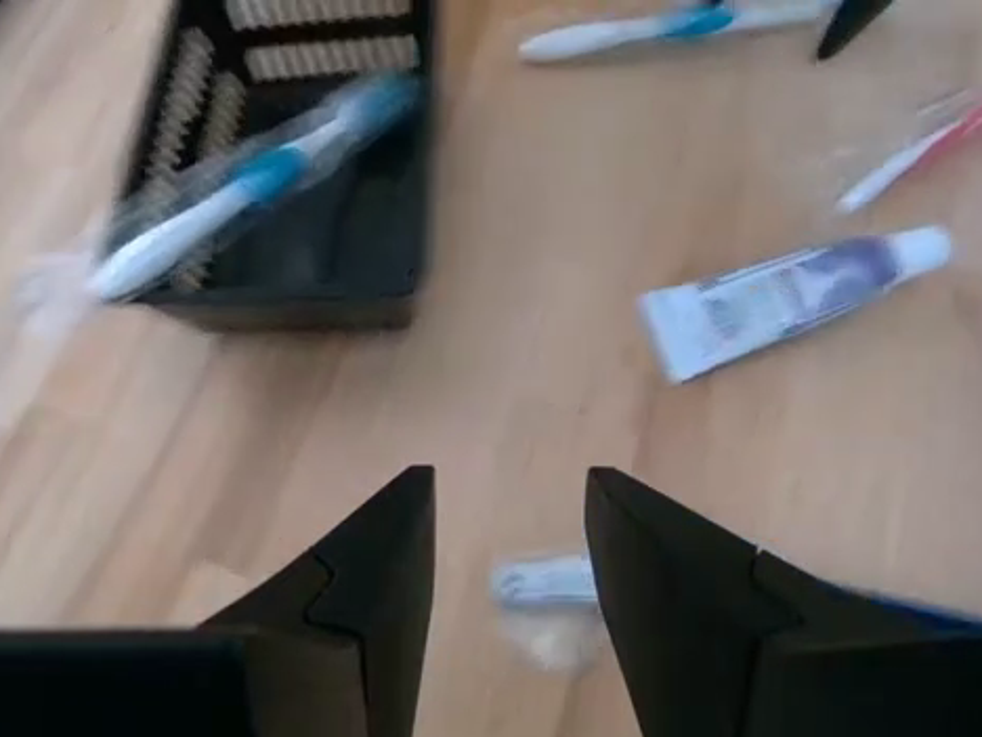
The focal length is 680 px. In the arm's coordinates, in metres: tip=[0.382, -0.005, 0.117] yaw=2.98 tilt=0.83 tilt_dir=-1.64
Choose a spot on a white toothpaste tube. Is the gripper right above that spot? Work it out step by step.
White toothpaste tube: at (724, 316)
Going straight down, the gripper lands at: (523, 613)
Offset right in the image ≈ 0.075 m
Offset up in the image ≈ 0.095 m
Image right, in the arm's axes = (cos(yaw), sin(yaw)) = (cos(2.98), sin(2.98)) = (-0.987, 0.161)
Image up, in the arm's axes = (-sin(yaw), cos(yaw)) = (-0.161, -0.987)
Move = offset right × image right + offset up × image up = 0.075 × (-0.987, 0.161) + 0.095 × (-0.161, -0.987) = (-0.089, -0.082) m
New position = tip + move = (0.382, -0.005) + (-0.089, -0.082) = (0.293, -0.087) m
Length of the move = √((-0.089)² + (-0.082)²) = 0.121 m
Lined up (within 0.02 m)? 0.121 ≥ 0.02, so no
